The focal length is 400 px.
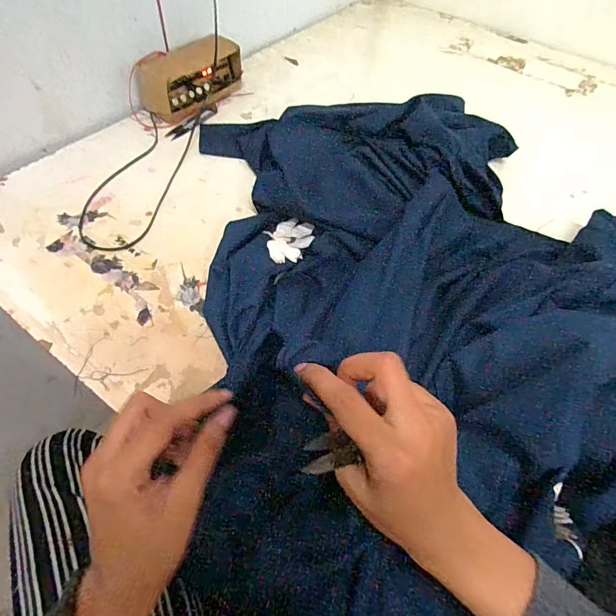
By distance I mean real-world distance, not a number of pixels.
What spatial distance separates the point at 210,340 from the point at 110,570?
23.7 centimetres

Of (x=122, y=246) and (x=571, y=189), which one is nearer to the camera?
(x=122, y=246)

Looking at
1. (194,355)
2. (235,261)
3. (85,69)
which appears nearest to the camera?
(194,355)

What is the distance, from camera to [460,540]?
25.0cm

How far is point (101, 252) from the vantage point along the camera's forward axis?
1.664ft

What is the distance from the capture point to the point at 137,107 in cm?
66.4

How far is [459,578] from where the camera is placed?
242 millimetres

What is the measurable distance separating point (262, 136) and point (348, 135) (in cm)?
13.6

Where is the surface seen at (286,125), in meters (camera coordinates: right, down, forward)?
(-0.034, -0.293, 0.625)

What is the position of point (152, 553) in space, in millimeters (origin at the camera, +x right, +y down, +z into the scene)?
(-93, 147, 249)

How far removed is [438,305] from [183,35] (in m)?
0.63

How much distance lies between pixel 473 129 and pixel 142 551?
0.66 meters

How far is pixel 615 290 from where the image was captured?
0.44m

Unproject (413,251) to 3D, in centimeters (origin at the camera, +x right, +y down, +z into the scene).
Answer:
(12.9, -7.0, 48.6)

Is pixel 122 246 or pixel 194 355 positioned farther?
pixel 122 246

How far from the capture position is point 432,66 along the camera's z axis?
2.740ft

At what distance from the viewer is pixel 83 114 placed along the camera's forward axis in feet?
2.02

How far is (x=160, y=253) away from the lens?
51.5 centimetres

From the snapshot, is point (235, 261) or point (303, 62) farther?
point (303, 62)

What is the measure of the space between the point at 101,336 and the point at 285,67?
65.7 cm

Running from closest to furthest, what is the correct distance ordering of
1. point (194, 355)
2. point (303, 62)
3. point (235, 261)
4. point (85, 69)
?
point (194, 355) < point (235, 261) < point (85, 69) < point (303, 62)

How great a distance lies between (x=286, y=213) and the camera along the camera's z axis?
0.55m

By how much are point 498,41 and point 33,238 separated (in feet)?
3.50
